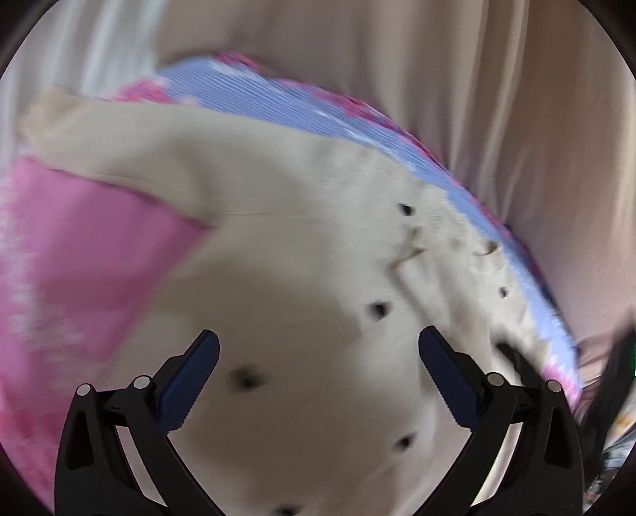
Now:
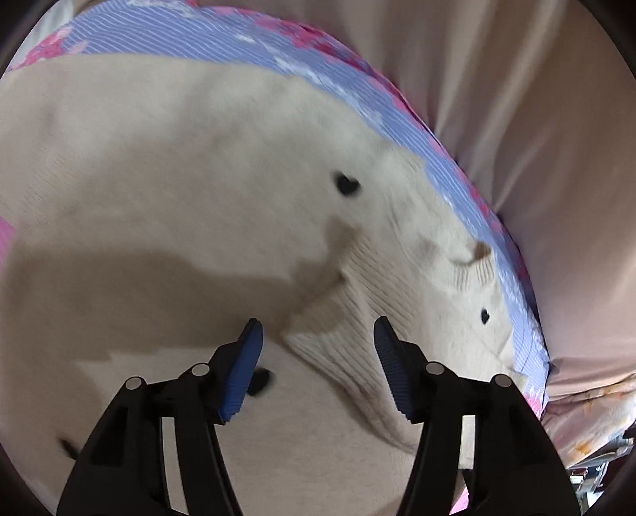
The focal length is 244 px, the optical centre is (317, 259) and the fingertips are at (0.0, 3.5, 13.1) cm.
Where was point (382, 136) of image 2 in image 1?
[419, 179]
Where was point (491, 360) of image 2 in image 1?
[515, 329]
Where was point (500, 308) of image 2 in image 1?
[514, 288]
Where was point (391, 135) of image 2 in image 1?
[422, 177]
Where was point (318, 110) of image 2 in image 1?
[384, 167]
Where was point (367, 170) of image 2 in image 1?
[415, 201]
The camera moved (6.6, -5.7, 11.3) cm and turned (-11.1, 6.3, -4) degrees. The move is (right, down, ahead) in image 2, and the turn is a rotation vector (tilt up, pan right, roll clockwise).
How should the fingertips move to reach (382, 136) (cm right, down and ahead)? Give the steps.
In image 1: (419, 179)
Lens distortion: too large to triangulate
Depth by eye ≈ 18.7 cm
Right of the camera ≈ 5.7 cm
Down from the camera ≈ -10.7 cm
Offset = (right, down, depth) - fingertips = (5.7, -10.7, 18.7) - (0.0, 3.5, 13.1) = (5.7, -14.2, 5.6) cm
Between the fingers? no
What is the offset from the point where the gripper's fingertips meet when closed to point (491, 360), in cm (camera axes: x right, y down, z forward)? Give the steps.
In image 1: (515, 329)
Lens distortion: noticeable, but triangulation still works here
With the camera's turn undone = (515, 329) rotated by (11.1, -6.3, 4) degrees = (465, 288)
Disparity in y = 288 - 360 = -72 px
Pixels from centre = 288 - 259 = 29 px
Depth = (focal length × move down - pixels from centre × move ahead) / disparity = (244 × (-5.7) - 29 × 11.3) / (-72) = (-1390.8 - 327.7) / (-72) = -1718.5 / (-72) = 23.9 cm
Right of the camera ≈ 22.9 cm
Down from the camera ≈ 13.2 cm
Offset = (right, down, depth) - fingertips = (22.9, 13.2, 23.9) - (0.0, 3.5, 13.1) = (22.9, 9.7, 10.8) cm
Between the fingers? no
